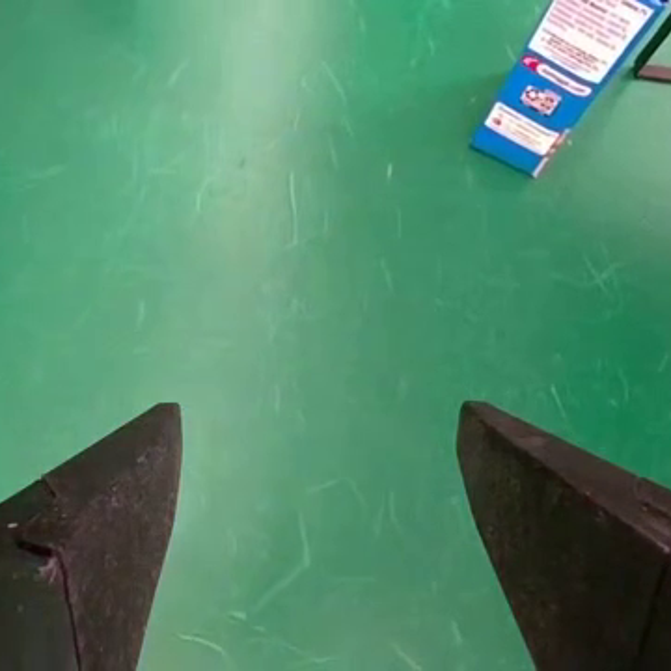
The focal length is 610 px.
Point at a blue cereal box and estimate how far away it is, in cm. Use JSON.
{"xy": [589, 30], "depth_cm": 25.7}
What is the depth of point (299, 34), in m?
0.379
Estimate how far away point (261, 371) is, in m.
0.302
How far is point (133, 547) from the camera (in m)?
0.078
